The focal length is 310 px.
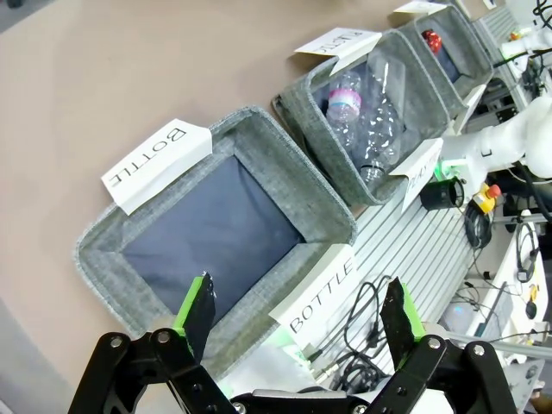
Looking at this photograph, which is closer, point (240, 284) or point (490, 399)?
point (490, 399)

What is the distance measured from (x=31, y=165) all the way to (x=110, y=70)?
176 mm

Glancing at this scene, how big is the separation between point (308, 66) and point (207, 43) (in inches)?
7.18

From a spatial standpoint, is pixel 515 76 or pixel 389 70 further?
pixel 515 76

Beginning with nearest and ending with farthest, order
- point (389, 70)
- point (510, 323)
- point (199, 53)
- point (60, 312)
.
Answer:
point (60, 312) < point (199, 53) < point (389, 70) < point (510, 323)

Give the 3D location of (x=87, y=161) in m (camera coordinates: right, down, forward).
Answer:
(-0.252, -0.067, 0.363)

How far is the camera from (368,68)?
0.525 m

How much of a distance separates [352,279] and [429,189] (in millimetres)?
519

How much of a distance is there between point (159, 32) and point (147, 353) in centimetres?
47.7

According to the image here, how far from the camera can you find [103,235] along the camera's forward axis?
0.335 m

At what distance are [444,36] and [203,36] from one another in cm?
66.4

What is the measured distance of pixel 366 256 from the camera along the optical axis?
0.702 m

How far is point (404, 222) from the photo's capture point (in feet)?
2.505

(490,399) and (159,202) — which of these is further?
(159,202)

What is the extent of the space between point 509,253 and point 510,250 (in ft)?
0.042

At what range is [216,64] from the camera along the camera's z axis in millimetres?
446

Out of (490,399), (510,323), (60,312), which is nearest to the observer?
(490,399)

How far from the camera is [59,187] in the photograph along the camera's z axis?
13.60 inches

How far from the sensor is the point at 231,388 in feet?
1.659

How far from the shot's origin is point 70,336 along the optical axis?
0.335 meters

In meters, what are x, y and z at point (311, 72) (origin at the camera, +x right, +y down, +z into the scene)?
(0.048, -0.188, 0.392)

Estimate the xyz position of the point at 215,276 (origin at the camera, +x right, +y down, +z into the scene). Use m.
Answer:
(-0.084, 0.090, 0.421)

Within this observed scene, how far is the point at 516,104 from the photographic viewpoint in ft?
4.655
